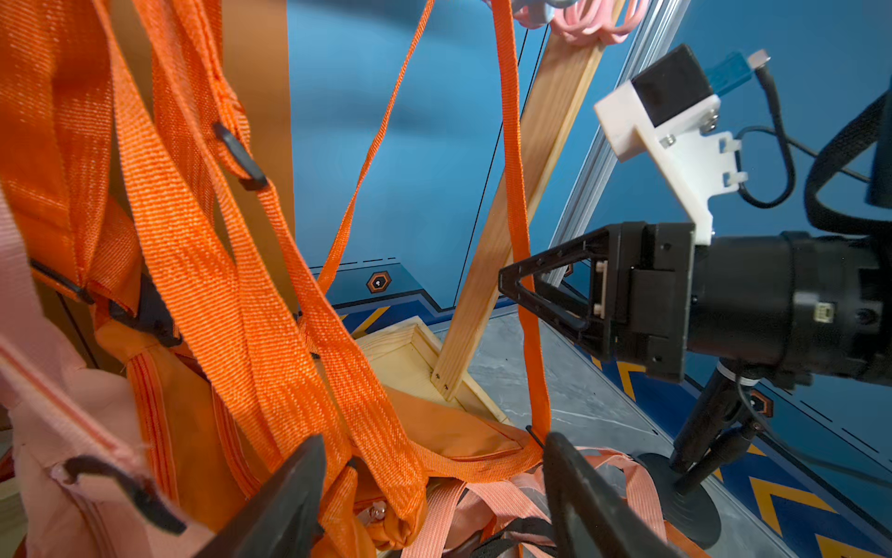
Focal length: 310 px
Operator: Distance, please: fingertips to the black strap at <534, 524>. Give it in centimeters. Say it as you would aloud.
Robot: thirty-three centimetres
